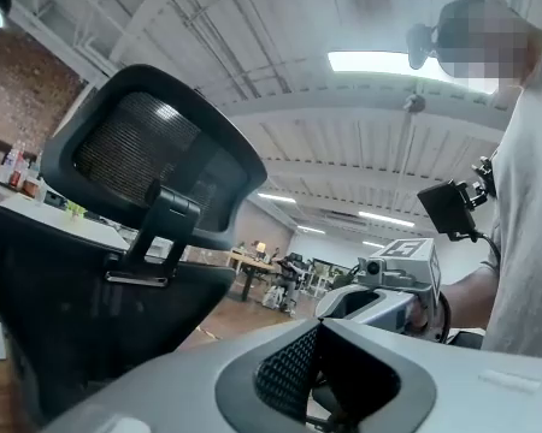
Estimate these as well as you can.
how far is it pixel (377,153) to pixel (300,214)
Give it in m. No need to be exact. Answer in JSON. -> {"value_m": 2.90}
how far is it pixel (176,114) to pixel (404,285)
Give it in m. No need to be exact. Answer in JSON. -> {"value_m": 0.33}
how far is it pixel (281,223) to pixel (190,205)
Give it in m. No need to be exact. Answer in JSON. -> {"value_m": 5.25}
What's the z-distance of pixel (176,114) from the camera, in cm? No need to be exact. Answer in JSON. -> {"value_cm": 21}
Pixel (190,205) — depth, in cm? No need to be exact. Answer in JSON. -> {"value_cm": 23}
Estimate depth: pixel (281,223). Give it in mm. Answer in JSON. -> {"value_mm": 5461}
